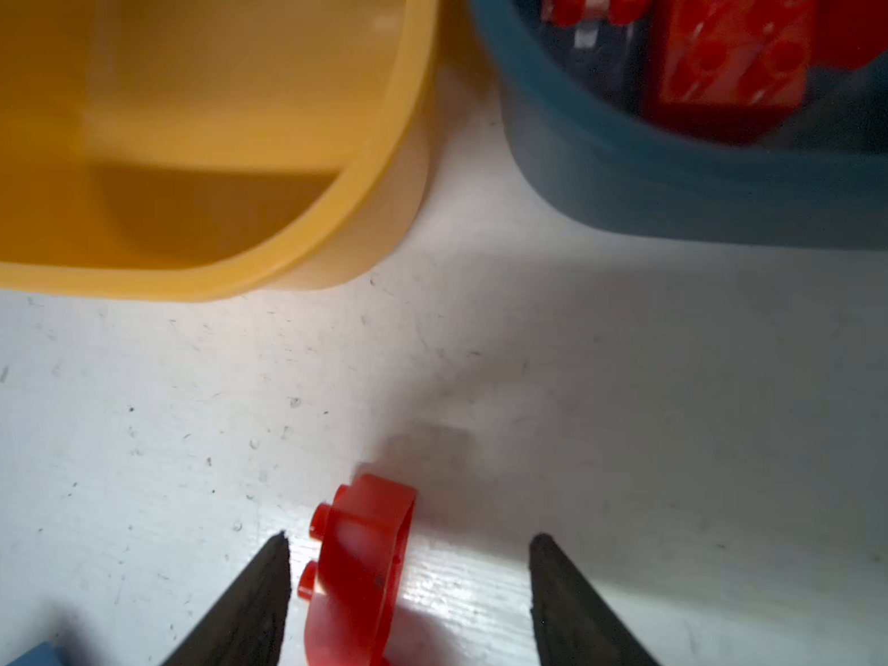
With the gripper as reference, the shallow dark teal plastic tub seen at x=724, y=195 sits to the right.
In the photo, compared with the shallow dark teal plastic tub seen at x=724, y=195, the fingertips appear lower.
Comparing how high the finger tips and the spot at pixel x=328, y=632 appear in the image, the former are higher.
